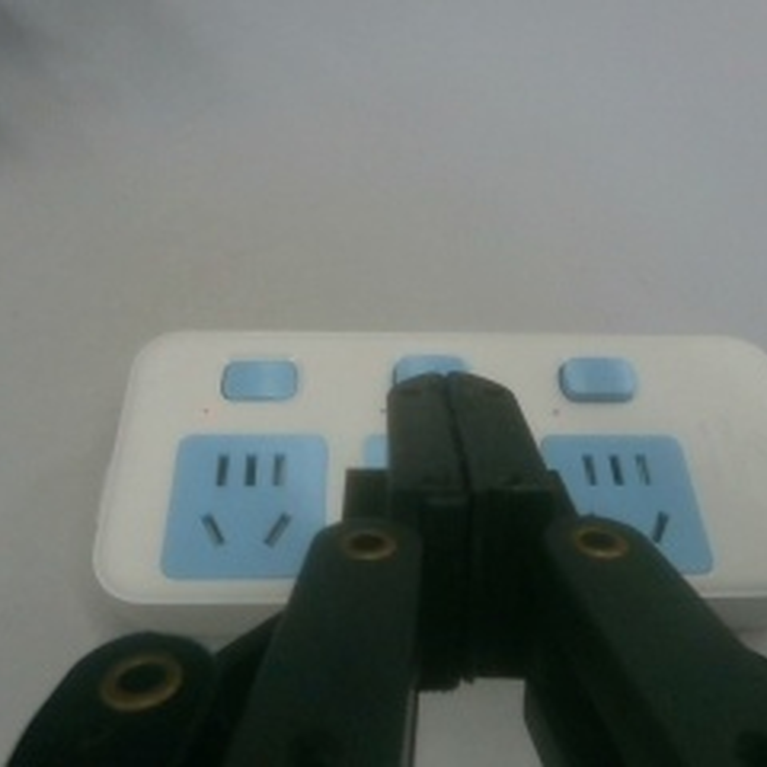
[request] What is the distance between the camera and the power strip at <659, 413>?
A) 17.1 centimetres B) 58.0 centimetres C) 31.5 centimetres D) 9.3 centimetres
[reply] A)
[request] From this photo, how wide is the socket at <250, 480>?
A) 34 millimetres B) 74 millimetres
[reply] A)
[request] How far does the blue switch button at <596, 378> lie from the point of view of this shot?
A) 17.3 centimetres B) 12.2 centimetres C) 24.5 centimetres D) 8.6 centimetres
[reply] A)
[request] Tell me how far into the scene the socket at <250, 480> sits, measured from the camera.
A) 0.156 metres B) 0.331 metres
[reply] A)
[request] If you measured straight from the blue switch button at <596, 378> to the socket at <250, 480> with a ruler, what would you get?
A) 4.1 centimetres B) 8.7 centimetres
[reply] B)
